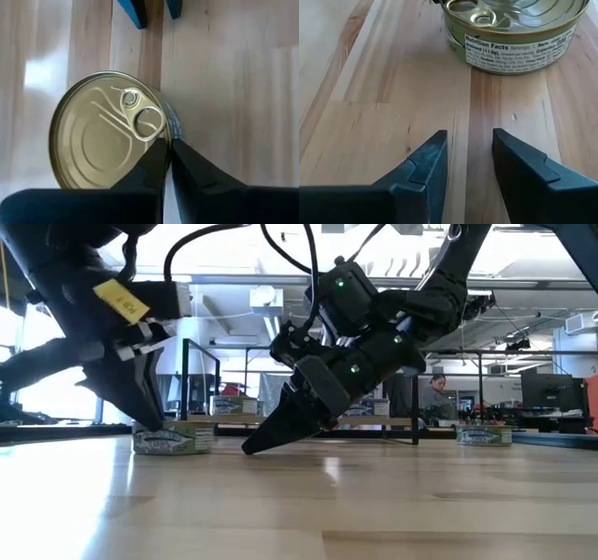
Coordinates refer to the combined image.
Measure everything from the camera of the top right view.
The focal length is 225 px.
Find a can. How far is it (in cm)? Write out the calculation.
Pixel: (516, 18)
Endpoints: (445, 25), (576, 25)
Size in pixels = 576 - 445 = 131 px
Physical size ≈ 7.3 cm
Distance = focal length × physical size / size in pixels = 225 × 7.3 / 131 = 12.5 cm
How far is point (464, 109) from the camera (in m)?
0.126
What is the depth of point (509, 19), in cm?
12.2
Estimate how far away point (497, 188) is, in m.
0.101
